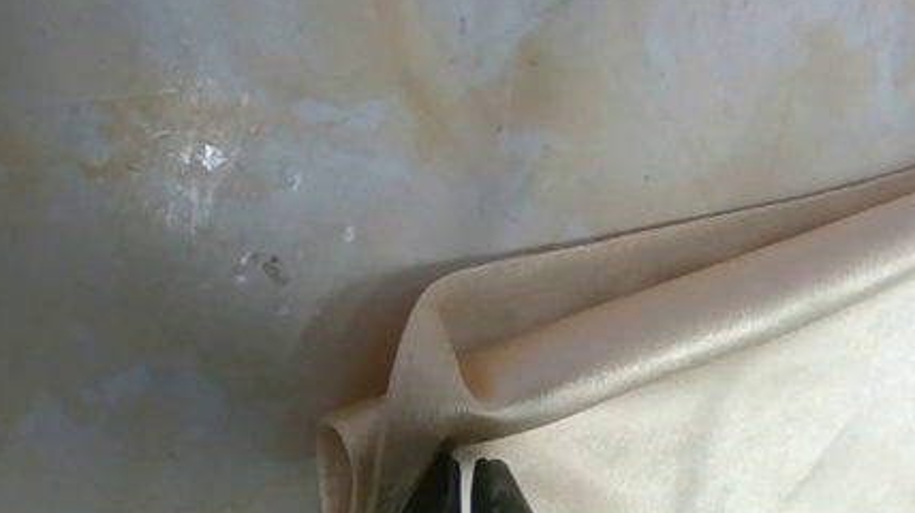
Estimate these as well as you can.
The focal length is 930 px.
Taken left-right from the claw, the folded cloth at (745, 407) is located 0.061 metres to the right.
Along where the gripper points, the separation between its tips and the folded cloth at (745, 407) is 0.043 metres.
